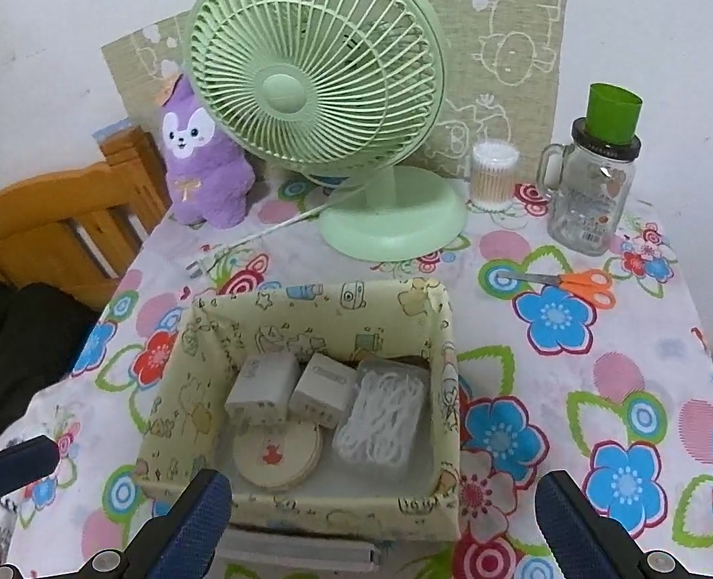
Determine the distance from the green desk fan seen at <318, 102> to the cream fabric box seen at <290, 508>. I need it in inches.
Approx. 10.3 inches
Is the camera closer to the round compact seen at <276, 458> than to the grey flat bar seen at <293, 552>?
No
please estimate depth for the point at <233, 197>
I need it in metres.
Approx. 0.515 metres
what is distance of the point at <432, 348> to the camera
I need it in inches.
Approx. 11.3 inches
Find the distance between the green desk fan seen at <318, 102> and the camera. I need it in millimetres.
Approx. 277 millimetres
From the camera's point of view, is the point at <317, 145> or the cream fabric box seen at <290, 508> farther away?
The point at <317, 145>
